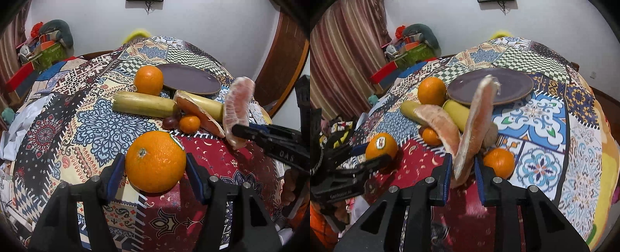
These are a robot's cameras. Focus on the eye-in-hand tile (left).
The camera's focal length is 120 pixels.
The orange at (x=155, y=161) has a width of six centimetres.
